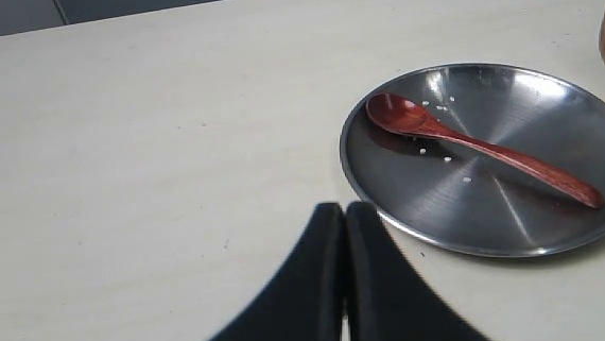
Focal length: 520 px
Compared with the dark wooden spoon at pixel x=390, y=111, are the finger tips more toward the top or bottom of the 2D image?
bottom

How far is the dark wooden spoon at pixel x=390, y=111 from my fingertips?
approx. 0.294 m

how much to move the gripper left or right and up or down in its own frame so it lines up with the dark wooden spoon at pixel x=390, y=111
right: 0.039 m, then down: 0.078 m

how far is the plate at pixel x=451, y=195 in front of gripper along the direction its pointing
approx. 0.200 m

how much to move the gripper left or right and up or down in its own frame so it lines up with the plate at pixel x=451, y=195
right: 0.073 m, then down: 0.106 m

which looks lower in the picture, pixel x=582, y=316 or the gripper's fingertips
pixel x=582, y=316

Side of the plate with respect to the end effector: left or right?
right

